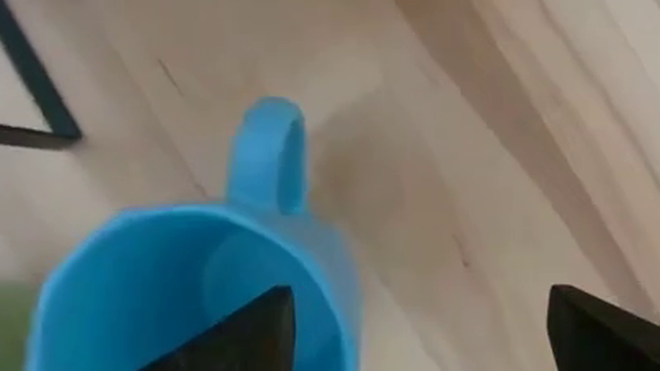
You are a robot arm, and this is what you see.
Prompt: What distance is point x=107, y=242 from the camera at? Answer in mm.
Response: 148

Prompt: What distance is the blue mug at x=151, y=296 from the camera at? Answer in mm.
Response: 197

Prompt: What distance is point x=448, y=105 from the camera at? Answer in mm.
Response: 223

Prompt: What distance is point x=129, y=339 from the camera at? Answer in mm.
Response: 186

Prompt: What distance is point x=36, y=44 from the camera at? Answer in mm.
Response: 251

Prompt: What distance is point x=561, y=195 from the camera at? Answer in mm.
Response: 216

